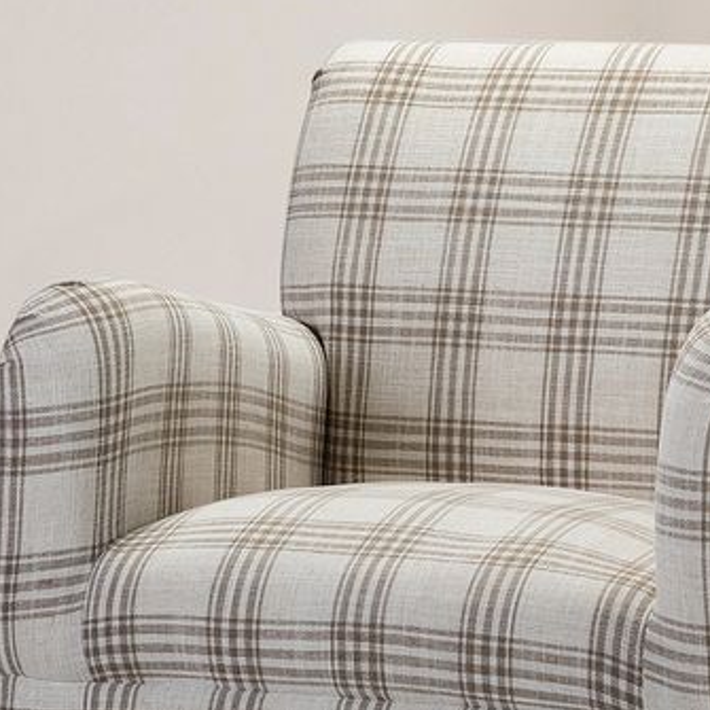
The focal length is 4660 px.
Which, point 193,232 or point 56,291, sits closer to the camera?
point 56,291

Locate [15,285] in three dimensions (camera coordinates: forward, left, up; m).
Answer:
(5.99, 0.43, 0.09)

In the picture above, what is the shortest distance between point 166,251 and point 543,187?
1610mm

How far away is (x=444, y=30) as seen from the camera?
6.36m

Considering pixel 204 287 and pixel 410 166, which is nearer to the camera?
pixel 410 166

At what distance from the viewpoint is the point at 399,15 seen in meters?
6.32

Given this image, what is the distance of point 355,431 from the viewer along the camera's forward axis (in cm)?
462

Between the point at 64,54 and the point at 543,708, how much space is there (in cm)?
247

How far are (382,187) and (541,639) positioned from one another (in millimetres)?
1116

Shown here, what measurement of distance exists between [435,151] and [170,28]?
57.9 inches

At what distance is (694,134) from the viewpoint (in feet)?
14.8

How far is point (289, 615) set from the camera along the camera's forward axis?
375 centimetres

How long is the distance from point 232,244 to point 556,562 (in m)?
2.53

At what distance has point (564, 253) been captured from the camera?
4.51 metres

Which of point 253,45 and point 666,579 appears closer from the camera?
point 666,579

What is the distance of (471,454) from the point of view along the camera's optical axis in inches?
178

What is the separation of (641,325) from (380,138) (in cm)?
42

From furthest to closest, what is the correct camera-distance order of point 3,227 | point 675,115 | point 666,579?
point 3,227 → point 675,115 → point 666,579

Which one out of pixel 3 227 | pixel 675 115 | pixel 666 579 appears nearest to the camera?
pixel 666 579

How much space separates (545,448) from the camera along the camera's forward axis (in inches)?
176

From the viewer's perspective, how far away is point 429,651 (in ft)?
12.1

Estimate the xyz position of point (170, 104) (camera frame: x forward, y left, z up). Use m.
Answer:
(6.09, 0.24, 0.33)

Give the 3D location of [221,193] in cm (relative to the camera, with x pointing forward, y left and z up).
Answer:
(615, 18, 21)
